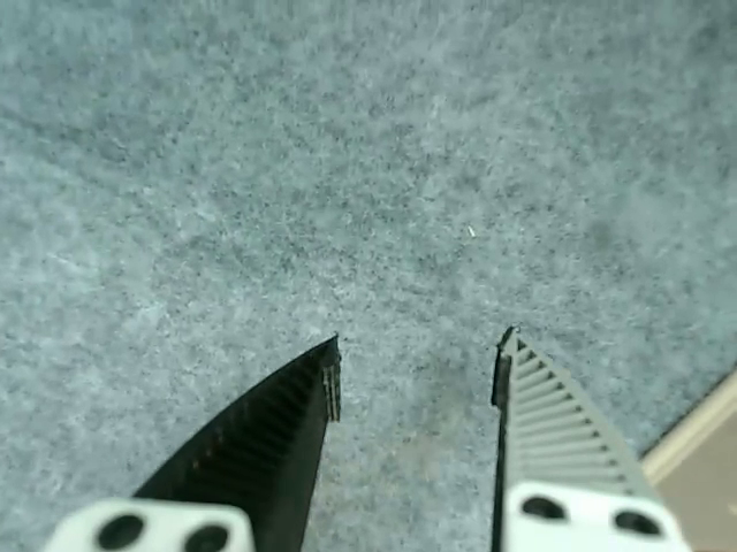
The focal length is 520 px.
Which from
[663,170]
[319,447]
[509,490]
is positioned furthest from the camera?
[663,170]

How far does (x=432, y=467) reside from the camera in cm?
15.4

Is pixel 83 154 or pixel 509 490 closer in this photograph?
pixel 509 490

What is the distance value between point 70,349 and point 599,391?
0.15 meters

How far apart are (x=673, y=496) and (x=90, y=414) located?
166mm

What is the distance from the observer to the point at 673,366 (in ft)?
0.49

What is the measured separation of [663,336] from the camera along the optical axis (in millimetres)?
146

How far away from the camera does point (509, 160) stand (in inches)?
5.22

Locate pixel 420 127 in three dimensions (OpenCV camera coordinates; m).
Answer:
(0.013, -0.038, 0.130)

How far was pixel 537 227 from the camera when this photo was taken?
137mm

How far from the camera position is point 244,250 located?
0.446 ft

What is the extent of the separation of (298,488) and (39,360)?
89 mm

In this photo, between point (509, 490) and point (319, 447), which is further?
point (319, 447)

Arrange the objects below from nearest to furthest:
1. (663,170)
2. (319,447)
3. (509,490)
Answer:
1. (509,490)
2. (319,447)
3. (663,170)

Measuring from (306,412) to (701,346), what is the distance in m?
0.12

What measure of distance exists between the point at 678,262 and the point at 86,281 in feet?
0.52

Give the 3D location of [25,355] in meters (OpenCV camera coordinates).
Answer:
(-0.092, 0.021, 0.141)

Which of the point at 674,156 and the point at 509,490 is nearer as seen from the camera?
the point at 509,490

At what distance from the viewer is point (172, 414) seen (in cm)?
14.7

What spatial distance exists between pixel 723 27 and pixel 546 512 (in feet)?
0.41

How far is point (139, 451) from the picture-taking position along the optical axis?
5.88 inches

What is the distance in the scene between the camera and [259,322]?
0.14 metres

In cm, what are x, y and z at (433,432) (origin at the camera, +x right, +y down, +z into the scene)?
(1.9, 4.5, 15.1)
